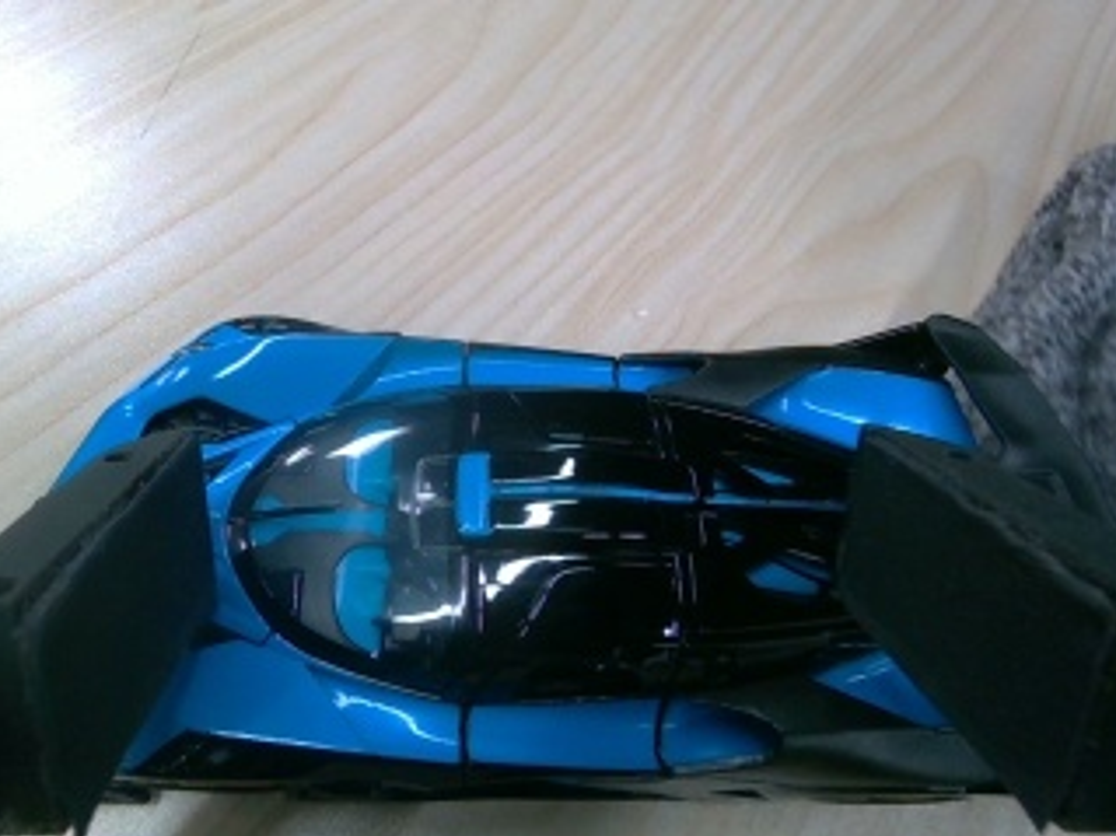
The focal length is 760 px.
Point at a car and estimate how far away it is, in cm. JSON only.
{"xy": [530, 613], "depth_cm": 9.4}
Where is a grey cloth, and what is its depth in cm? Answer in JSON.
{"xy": [1086, 306], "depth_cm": 13.9}
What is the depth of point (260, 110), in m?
0.181
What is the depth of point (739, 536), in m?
0.099
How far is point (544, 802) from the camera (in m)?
0.109
